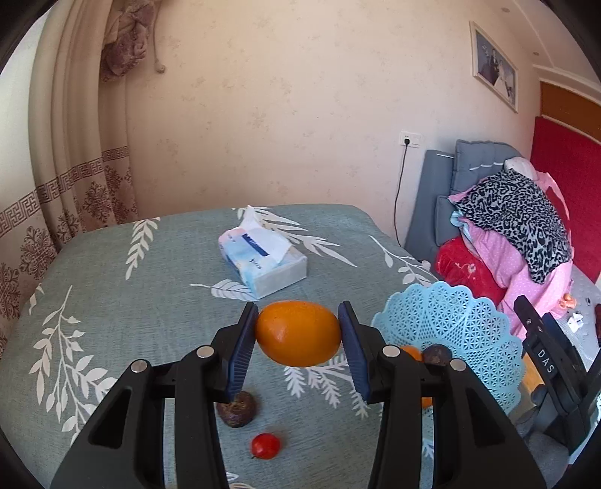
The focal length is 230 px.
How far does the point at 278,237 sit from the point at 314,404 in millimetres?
228

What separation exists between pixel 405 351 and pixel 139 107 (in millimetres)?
1196

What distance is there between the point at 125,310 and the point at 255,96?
0.999 metres

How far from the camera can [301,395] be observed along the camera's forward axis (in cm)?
21.1

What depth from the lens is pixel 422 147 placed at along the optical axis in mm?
1264

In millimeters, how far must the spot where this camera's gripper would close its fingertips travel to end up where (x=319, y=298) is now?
206

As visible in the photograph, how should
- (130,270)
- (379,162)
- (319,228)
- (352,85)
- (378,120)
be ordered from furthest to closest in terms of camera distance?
1. (379,162)
2. (378,120)
3. (352,85)
4. (319,228)
5. (130,270)

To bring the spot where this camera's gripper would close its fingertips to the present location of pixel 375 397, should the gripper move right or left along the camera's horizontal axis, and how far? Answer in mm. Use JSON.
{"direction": "right", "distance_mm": 27}

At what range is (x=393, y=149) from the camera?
121.9 cm

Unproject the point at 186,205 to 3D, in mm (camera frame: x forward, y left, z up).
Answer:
(1042, 548, 209)

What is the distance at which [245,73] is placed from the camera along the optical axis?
0.807 m

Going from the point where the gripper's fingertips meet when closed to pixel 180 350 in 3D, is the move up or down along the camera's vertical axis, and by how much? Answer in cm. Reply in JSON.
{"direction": "down", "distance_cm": 9.0}

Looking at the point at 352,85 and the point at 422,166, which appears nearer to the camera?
the point at 352,85

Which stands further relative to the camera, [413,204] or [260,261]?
[413,204]

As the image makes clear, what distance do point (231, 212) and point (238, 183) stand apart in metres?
0.655

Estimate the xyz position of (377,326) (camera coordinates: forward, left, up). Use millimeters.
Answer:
(239, -89, -88)

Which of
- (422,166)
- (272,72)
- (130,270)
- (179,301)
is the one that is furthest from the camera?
(422,166)

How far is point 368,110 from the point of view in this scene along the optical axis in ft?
3.470

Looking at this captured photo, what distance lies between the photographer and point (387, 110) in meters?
1.078

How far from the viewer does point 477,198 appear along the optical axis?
1.114 m

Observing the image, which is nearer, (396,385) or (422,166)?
(396,385)

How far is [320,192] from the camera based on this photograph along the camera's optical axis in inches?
48.47

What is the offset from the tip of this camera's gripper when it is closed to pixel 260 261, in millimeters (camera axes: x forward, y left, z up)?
(190, 52, 16)

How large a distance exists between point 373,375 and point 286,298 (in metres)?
0.262

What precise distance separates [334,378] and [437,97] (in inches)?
66.91

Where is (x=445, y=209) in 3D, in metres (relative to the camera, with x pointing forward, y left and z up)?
(1.236, -0.932, 0.243)

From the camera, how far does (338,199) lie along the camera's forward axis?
4.232ft
